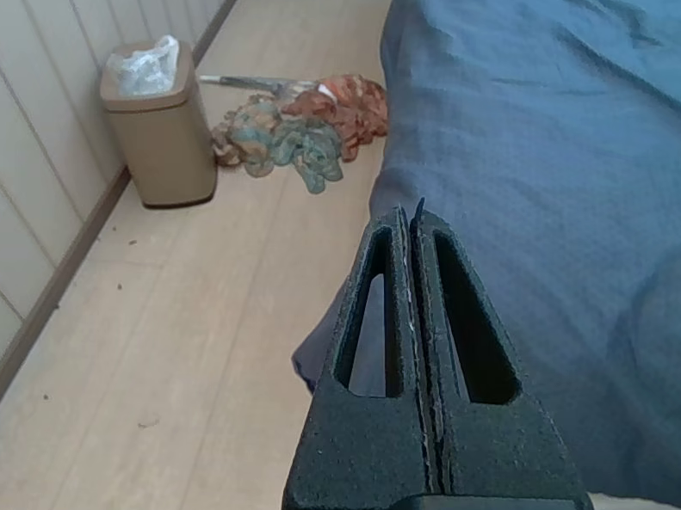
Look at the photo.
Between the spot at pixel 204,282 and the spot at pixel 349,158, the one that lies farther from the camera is the spot at pixel 349,158.
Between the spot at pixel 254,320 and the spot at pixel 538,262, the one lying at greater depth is the spot at pixel 254,320.
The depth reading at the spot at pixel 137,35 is 124.4 cm.
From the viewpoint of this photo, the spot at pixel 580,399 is 39.4 cm away.
